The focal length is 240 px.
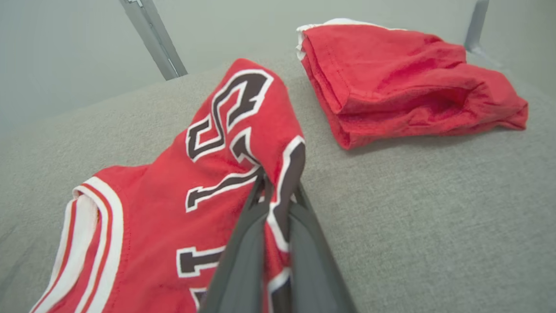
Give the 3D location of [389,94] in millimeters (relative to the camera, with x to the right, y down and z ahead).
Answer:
(82, -45, 177)

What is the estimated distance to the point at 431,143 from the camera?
0.199 meters

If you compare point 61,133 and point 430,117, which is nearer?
point 430,117

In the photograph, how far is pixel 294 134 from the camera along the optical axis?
86mm

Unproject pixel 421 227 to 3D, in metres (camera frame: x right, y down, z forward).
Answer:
(0.093, 0.047, 0.158)

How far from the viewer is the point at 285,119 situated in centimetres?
8.9

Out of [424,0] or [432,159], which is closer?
[432,159]

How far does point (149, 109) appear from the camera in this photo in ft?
1.083

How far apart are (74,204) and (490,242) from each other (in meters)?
0.297

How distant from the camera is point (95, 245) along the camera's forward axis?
0.159 m

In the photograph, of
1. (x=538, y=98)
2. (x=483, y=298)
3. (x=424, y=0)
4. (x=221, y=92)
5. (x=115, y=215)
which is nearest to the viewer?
(x=221, y=92)

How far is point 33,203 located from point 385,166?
352mm

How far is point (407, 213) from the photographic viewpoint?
0.166 metres

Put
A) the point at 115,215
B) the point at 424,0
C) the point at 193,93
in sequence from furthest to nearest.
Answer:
the point at 424,0 → the point at 193,93 → the point at 115,215

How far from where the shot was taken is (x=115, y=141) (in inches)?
11.22

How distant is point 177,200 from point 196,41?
68.3 centimetres

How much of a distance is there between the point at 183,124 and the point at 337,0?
62.7 cm

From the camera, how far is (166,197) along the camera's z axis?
5.60 inches

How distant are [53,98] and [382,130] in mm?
947

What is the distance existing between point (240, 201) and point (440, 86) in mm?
168

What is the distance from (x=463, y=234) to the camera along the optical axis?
0.151 m

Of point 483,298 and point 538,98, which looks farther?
point 538,98

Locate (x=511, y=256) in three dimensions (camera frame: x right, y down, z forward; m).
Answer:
(0.135, 0.058, 0.138)
